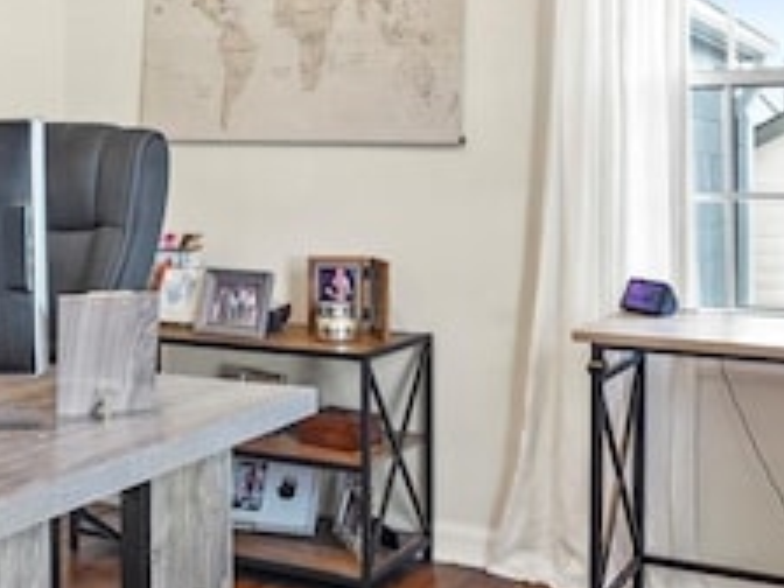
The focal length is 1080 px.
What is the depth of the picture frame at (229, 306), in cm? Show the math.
Endpoints: (197, 302), (273, 302)
Actual size ≈ 22.9 cm
Size in pixels = 273 − 197 = 76 px
Distance = focal length × actual size / size in pixels = 1080 × 22.9 / 76 = 325.4 cm
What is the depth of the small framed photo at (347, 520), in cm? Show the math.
Endpoints: (350, 473), (347, 552)
Actual size ≈ 23.3 cm
Size in pixels = √((350 − 347)² + (552 − 473)²) = 79 px
Distance = focal length × actual size / size in pixels = 1080 × 23.3 / 79 = 318.5 cm
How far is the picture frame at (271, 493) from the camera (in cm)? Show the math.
Endpoints: (232, 497), (322, 497)
Actual size ≈ 27.1 cm
Size in pixels = 322 − 232 = 90 px
Distance = focal length × actual size / size in pixels = 1080 × 27.1 / 90 = 325.2 cm
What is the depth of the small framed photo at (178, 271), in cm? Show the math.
Endpoints: (185, 232), (169, 323)
Actual size ≈ 29.4 cm
Size in pixels = √((185 − 169)² + (323 − 232)²) = 92 px
Distance = focal length × actual size / size in pixels = 1080 × 29.4 / 92 = 345.1 cm
